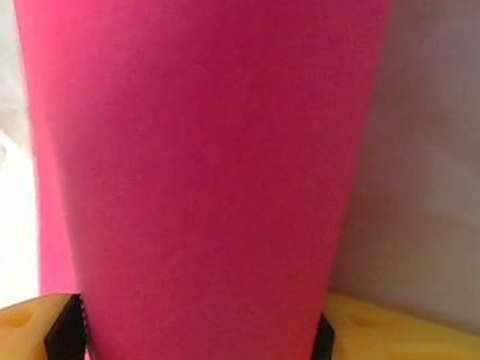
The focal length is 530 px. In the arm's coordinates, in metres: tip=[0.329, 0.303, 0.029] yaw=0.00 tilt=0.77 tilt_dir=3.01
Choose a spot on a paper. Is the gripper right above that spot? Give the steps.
Paper: at (202, 59)
Spot straight below the gripper: (192, 318)
Error right in the picture ≈ 0.011 m
Error up in the picture ≈ 0.050 m
Picture right, in the arm's axes = (cos(yaw), sin(yaw)) = (cos(0.00), sin(0.00)) = (1.000, 0.000)
Picture up, in the arm's axes = (-sin(yaw), cos(yaw)) = (0.000, 1.000)
Move = error right × picture right + error up × picture up = 0.011 × (1.000, 0.000) + 0.050 × (0.000, 1.000) = (0.011, 0.050) m
Goal = tip + move = (0.329, 0.303) + (0.011, 0.050) = (0.340, 0.353) m
Distance to move = √(0.011² + 0.050²) = 0.051 m
Lined up (within 0.02 m)? 0.051 ≥ 0.02, so no
